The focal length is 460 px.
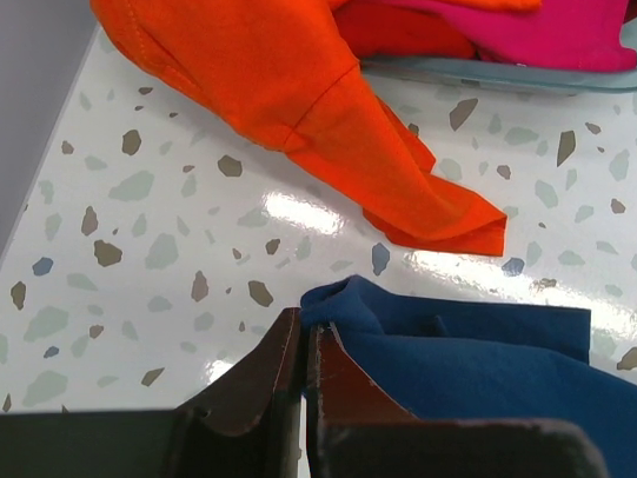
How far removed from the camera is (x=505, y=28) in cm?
24.9

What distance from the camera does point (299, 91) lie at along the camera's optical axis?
0.228 meters

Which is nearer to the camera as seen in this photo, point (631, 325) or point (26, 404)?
point (631, 325)

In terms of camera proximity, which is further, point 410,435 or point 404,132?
point 404,132

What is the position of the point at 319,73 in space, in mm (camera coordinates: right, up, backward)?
(1, 79, -220)

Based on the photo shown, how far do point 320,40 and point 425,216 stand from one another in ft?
0.350

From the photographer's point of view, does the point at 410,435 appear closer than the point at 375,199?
Yes

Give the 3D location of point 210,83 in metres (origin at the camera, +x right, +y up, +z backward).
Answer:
(-0.058, 0.084, -0.247)

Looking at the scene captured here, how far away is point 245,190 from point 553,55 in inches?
8.16

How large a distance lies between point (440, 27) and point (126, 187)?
234 millimetres

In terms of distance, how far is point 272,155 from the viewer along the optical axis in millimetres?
325

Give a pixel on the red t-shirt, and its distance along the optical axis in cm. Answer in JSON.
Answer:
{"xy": [397, 28], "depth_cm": 24.1}

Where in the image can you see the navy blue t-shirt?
[503, 369]

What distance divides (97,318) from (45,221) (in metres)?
0.081

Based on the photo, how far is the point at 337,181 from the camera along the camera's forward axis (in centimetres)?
26.4

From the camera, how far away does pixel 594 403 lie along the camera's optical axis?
259mm

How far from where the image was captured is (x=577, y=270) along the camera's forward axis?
0.298 m

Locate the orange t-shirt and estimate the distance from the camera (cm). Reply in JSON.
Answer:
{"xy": [266, 62], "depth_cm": 23.0}

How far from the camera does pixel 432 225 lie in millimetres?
260

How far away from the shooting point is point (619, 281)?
0.295m

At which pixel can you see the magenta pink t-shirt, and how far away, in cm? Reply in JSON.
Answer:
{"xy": [561, 33], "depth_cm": 26.0}
